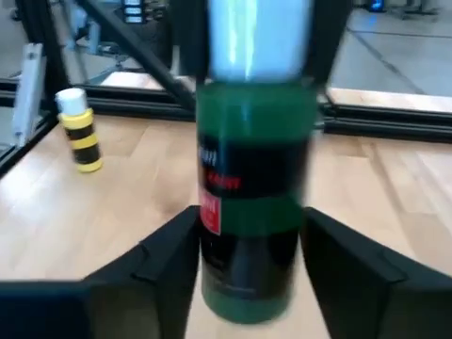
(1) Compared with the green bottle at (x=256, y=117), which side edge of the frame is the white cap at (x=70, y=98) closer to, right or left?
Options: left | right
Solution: left
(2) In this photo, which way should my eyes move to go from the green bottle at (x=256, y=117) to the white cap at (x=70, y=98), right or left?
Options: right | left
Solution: left
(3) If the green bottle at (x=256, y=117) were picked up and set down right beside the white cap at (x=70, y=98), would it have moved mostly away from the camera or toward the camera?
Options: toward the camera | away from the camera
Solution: away from the camera
